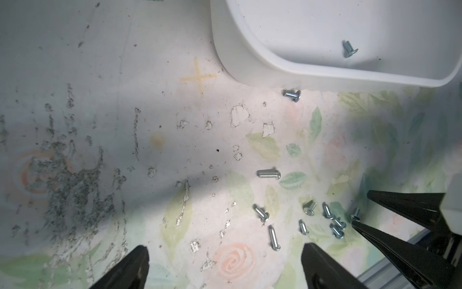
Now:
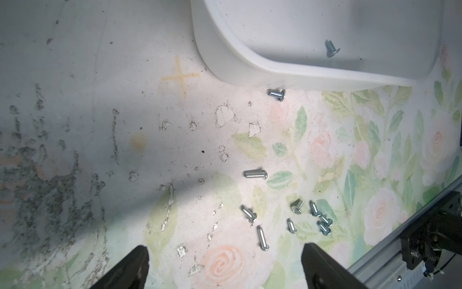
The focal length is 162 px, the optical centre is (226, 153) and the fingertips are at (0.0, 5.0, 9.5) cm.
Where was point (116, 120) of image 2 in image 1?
[137, 118]
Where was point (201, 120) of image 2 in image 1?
[216, 120]
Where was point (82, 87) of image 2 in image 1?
[108, 86]
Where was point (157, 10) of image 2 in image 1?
[178, 13]
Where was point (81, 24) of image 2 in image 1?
[109, 28]
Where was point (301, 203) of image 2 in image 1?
[314, 205]
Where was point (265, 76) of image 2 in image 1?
[281, 76]
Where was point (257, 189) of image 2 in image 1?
[270, 189]
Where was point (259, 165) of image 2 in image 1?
[273, 165]
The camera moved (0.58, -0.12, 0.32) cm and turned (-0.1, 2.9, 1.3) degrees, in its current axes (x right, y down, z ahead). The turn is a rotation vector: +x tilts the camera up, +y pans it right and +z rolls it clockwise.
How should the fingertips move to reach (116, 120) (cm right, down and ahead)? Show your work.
In image 1: (137, 118)
Lens distortion: small
Without the rotation = (137, 118) rotated by (0.1, -2.9, -1.3) degrees = (125, 119)
Parallax in x = 125 - 116 = 9 px, too small to triangulate
Depth ≈ 12.7 cm
Right of the camera ≈ -8.6 cm
Down from the camera ≈ -2.4 cm
From the fingertips = (right, down, depth) - fingertips = (-8.6, -2.4, 12.7) - (0.0, 5.0, 9.5) = (-8.6, -7.4, 3.2) cm
Between the fingers? no
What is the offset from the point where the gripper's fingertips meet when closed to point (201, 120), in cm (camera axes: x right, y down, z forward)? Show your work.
In image 1: (216, 120)
Lens distortion: small
Without the rotation = (216, 120) rotated by (0.1, -2.9, -1.3) degrees = (207, 120)
Parallax in x = 207 - 201 = 6 px, too small to triangulate
Depth ≈ 15.0 cm
Right of the camera ≈ -2.4 cm
Down from the camera ≈ -2.8 cm
From the fingertips = (right, down, depth) - fingertips = (-2.4, -2.8, 15.0) - (0.0, 5.0, 9.5) = (-2.4, -7.8, 5.5) cm
Between the fingers? no
